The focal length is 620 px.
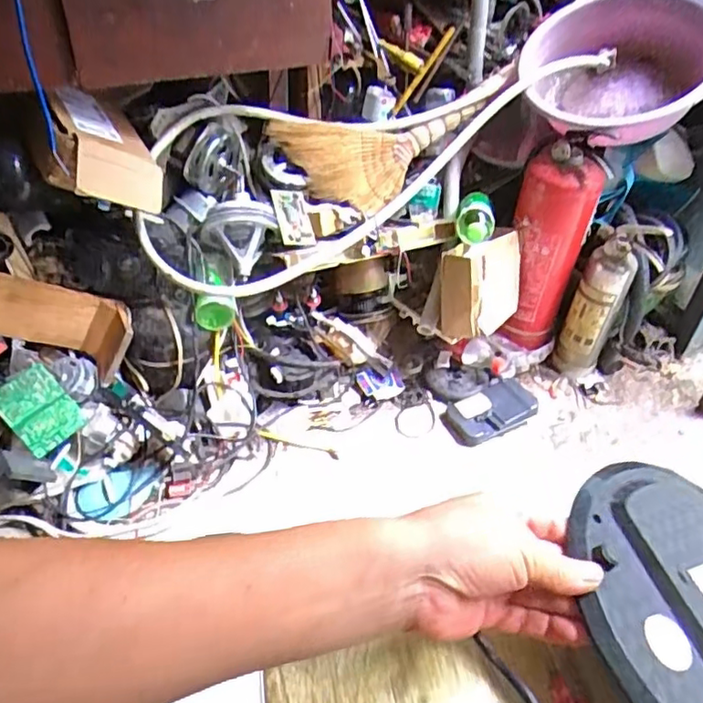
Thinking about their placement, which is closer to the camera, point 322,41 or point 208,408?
point 322,41

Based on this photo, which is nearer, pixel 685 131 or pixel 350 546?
pixel 350 546

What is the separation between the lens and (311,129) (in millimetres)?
1143

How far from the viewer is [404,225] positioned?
3.859ft

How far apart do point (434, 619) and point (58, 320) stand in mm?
918

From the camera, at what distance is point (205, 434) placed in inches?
43.19

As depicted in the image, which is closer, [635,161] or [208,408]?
[208,408]

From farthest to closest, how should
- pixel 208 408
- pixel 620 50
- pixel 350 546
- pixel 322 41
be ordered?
1. pixel 620 50
2. pixel 208 408
3. pixel 322 41
4. pixel 350 546

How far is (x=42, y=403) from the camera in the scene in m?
0.97

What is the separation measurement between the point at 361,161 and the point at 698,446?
2.894 feet

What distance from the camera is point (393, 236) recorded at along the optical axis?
118.0cm

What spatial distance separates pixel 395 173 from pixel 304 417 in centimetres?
50.5

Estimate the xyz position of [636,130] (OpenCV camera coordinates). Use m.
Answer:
(0.498, -0.386, 1.082)

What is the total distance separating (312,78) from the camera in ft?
3.72

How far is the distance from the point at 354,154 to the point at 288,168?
0.14m

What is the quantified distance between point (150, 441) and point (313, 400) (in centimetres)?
31.8

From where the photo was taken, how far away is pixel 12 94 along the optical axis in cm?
82.3

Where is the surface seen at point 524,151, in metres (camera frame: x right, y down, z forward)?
(0.360, -0.417, 1.291)

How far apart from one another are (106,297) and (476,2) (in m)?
0.92

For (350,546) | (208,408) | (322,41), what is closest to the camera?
(350,546)

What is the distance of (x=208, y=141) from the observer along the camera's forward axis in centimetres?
107.4

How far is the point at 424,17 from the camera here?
1.39m

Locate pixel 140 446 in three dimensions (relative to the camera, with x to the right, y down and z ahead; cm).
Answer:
(-35.4, 16.0, 103.9)
